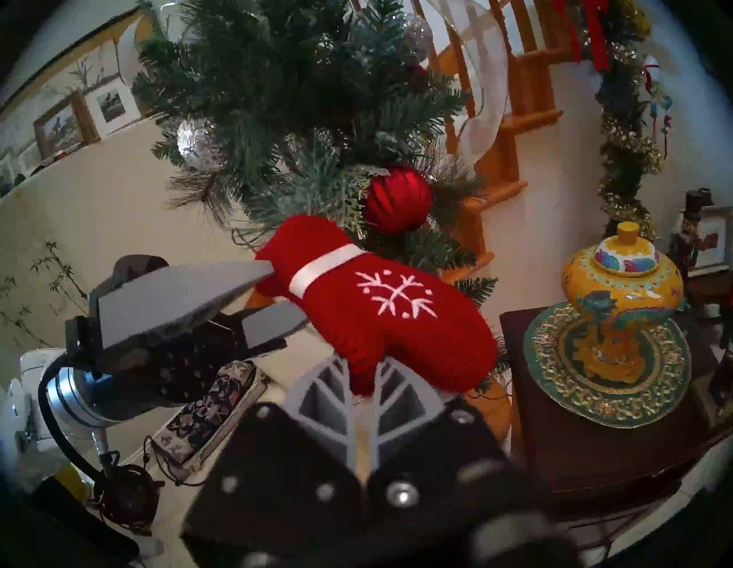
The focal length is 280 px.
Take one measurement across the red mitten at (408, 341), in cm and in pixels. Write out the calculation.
True size: about 9.9 cm
Edges: (274, 271), (481, 380)
Size in pixels = sqrt((481 - 274)^2 + (380 - 271)^2) = 234 px
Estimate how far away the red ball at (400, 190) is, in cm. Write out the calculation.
True size: about 6.9 cm
Edges: (393, 234), (405, 166)
Size in pixels = sqrt((405 - 393)^2 + (234 - 166)^2) = 69 px
Distance = focal length * true size / size in pixels = 280 * 6.9 / 69 = 28.0 cm
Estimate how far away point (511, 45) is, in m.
0.734
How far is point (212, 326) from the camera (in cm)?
20.0
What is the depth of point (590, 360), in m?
0.357
